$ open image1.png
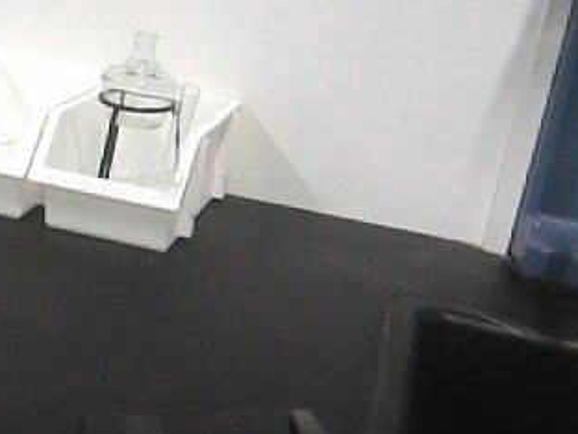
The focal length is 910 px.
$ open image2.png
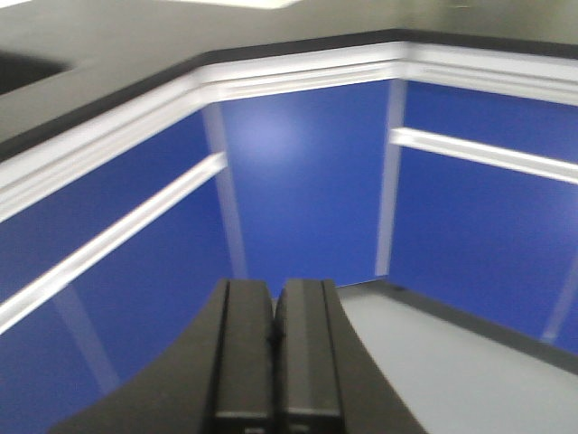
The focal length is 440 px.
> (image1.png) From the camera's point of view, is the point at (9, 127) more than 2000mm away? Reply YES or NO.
NO
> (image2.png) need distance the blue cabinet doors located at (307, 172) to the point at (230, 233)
The blue cabinet doors located at (307, 172) and the point at (230, 233) are 254mm apart.
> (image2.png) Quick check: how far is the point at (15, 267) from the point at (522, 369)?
The distance separating the point at (15, 267) and the point at (522, 369) is roughly 1148mm.
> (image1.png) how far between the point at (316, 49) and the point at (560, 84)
Going straight from the point at (316, 49) to the point at (560, 84) covers 248mm.
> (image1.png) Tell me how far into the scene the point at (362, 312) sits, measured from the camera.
The point at (362, 312) has a depth from the camera of 818mm.
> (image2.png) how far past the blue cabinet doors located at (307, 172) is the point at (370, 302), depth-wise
The camera's distance to the point at (370, 302) is greater than its distance to the blue cabinet doors located at (307, 172) by 411mm.
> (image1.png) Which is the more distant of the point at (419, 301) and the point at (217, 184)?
Checking the point at (419, 301) against the point at (217, 184), the farther from the camera turns out to be the point at (217, 184).
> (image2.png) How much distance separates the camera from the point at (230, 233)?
Looking through the camera, the point at (230, 233) is about 1073mm away.
